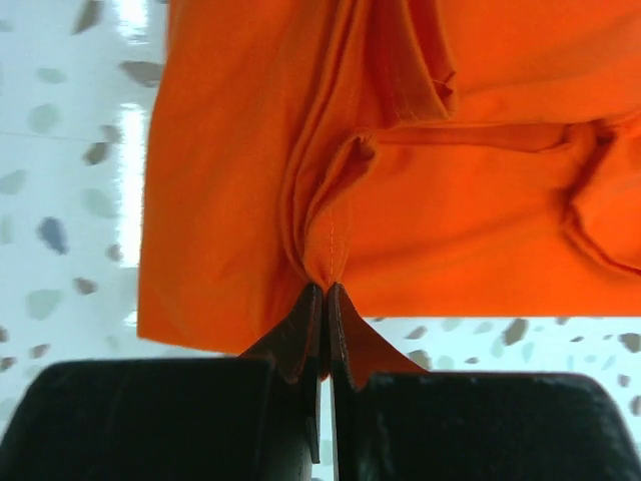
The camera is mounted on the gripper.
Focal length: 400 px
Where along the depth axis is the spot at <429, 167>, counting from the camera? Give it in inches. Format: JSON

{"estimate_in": 8.7}

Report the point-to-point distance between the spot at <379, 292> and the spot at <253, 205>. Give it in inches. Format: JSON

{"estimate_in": 4.1}

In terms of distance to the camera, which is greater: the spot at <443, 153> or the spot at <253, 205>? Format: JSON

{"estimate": "spot at <443, 153>"}

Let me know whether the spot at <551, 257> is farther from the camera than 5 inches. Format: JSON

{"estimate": true}

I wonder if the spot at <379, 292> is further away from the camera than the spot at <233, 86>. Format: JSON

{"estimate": true}

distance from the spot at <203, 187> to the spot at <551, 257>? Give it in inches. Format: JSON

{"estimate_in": 8.5}

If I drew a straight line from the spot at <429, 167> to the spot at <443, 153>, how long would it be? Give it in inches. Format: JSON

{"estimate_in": 0.4}

